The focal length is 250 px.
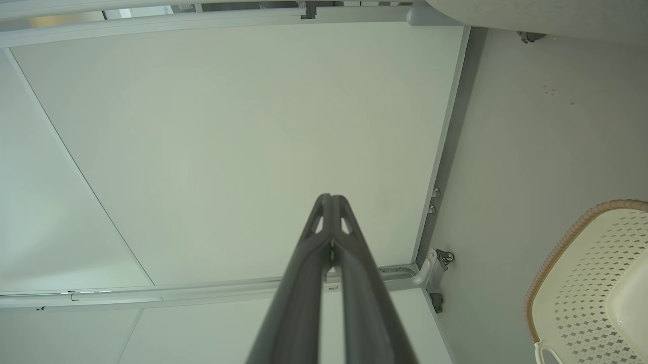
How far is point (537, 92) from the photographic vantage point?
1.725 feet

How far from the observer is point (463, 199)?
830 mm

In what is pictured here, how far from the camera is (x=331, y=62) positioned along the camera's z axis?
2.192 feet

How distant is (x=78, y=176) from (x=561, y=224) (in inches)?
51.77

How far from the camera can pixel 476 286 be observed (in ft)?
2.61

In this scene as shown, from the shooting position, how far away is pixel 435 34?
0.64 meters

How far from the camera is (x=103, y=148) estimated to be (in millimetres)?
737

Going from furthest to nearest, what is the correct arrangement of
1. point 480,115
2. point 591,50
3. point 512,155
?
point 480,115
point 512,155
point 591,50

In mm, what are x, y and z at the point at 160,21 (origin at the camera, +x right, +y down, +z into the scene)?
(-398, -390, 593)

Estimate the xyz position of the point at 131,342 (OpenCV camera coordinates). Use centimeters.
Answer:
(-71.1, 60.4, 89.4)

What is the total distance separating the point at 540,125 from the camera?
0.52 meters

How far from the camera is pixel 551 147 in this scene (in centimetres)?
50.6

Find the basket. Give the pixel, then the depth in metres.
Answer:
(593,272), 0.363 metres

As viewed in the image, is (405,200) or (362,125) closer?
(362,125)

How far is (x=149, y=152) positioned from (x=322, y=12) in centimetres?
64.6

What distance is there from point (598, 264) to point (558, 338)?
0.459 feet

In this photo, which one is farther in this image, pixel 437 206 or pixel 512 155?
pixel 437 206

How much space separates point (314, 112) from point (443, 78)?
0.38m
